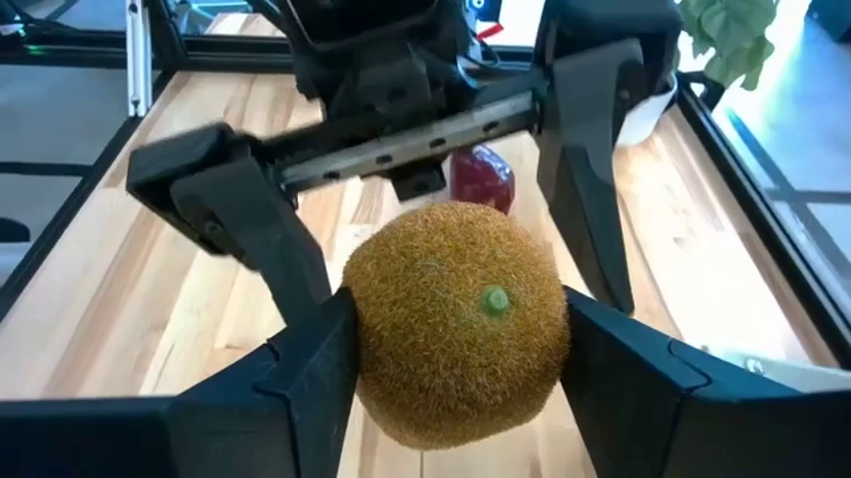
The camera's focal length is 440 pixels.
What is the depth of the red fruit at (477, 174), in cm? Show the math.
Physical size ≈ 6.3 cm
Endpoints: (451, 168), (513, 184)
Size in pixels = √((513 − 451)² + (184 − 168)²) = 64 px
Distance = focal length × physical size / size in pixels = 440 × 6.3 / 64 = 43.3 cm
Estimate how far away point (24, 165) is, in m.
1.741
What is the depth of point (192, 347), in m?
0.359
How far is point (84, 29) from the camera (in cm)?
64.7
